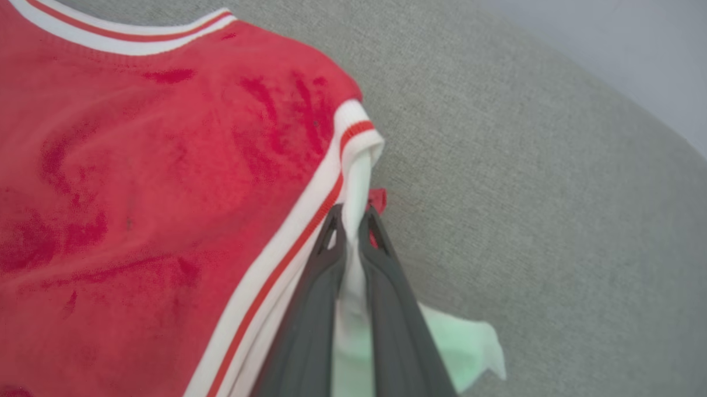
Q: So which is further, the garment seen at [153, 165] or the spot at pixel [583, 199]?
A: The spot at pixel [583, 199].
Q: Is the spot at pixel [622, 218] more distant from the camera than 40 centimetres? Yes or no?
A: No.
Q: What's the spatial distance between the spot at pixel [622, 218] and the garment seen at [153, 165]? (in centimetres)
A: 30.0 centimetres.
Q: Which is the more distant of the spot at pixel [328, 30] and the spot at pixel [134, 309]?
A: The spot at pixel [328, 30].
Q: For this photo, is the spot at pixel [182, 303] or the spot at pixel [524, 382] closer to the camera?
A: The spot at pixel [182, 303].
Q: Checking: how far is the spot at pixel [70, 131] from the spot at pixel [182, 303]? (in centimetres)
A: 10.3 centimetres.
Q: Is the spot at pixel [70, 131] less than 28 centimetres out from the lens? Yes or no?
A: Yes.
